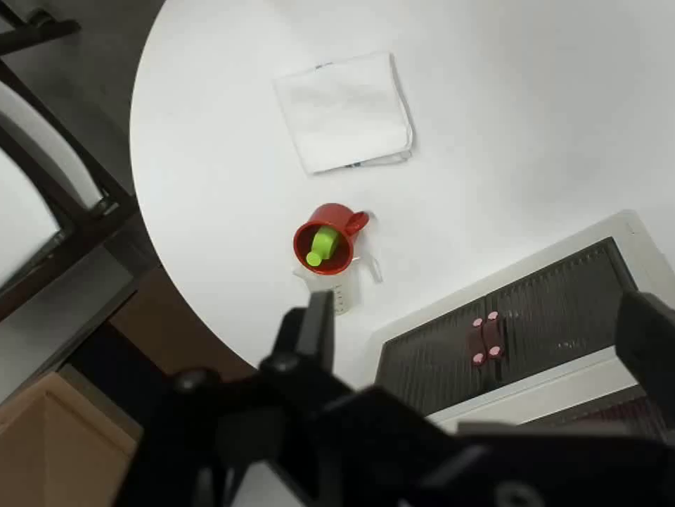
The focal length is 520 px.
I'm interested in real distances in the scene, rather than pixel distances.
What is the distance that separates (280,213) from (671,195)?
0.57 metres

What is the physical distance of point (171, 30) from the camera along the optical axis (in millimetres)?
729

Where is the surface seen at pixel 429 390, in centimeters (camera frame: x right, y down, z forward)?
(12.6, 18.6, 69.2)

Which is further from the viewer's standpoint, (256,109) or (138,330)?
(138,330)

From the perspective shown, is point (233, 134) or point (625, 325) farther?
point (233, 134)

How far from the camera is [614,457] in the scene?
0.286ft

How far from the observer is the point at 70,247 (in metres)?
1.32

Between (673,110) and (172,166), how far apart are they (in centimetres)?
72.3

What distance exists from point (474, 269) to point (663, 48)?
387mm

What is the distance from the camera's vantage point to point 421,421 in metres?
0.09

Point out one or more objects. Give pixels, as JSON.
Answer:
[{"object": "clear measuring cup", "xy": [336, 292]}]

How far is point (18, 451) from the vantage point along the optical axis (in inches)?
46.69

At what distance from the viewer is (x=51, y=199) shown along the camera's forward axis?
1.26m

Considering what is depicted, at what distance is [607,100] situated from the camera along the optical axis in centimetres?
64.7

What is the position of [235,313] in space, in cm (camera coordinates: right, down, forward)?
(-18.5, 11.1, 96.7)

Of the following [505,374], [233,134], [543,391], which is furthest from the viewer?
[233,134]

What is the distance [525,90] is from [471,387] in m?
0.39

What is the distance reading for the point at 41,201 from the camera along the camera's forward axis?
120.7 cm
